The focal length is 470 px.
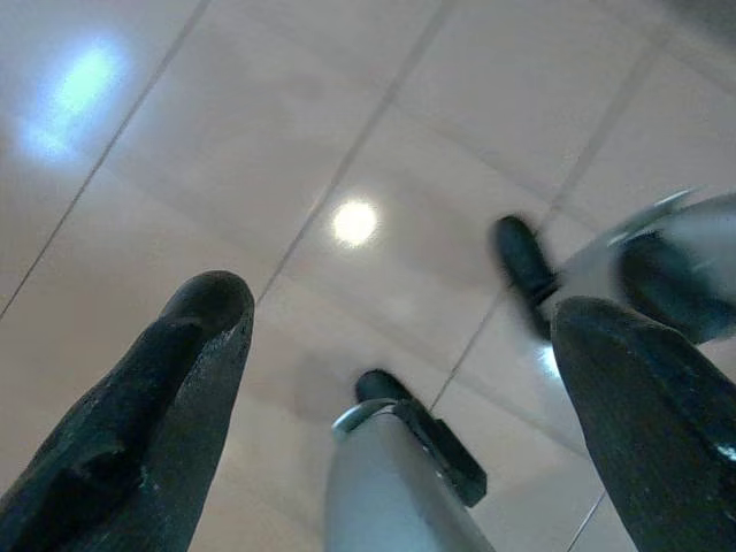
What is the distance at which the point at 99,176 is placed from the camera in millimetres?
685

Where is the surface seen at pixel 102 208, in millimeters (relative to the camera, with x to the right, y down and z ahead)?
(-397, -97, 687)

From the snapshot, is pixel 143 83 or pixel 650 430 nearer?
pixel 650 430

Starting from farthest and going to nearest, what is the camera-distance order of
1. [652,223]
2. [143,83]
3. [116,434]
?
[143,83]
[652,223]
[116,434]

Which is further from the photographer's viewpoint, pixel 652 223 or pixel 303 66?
pixel 303 66

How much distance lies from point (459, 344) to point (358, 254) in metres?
0.200

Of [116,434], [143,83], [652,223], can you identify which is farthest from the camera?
[143,83]

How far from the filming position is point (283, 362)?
700mm

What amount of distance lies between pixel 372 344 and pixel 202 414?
2.065 ft

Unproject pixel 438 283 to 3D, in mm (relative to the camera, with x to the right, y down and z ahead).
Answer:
(98, 13, 697)

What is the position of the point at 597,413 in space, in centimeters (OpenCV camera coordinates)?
(4.2, 2.6, 8.7)

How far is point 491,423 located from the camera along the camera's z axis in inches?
27.49

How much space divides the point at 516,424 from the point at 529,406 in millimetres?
34

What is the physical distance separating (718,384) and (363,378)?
62.5 centimetres

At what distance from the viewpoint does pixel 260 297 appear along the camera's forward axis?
690 mm

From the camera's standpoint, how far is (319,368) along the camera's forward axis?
2.298 feet

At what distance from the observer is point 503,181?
69.6 centimetres

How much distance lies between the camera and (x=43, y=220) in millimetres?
685

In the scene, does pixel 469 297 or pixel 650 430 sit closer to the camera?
pixel 650 430

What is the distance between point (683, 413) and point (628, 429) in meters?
0.015

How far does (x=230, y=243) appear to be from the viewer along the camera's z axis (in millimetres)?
692

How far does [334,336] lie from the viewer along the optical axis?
27.51 inches
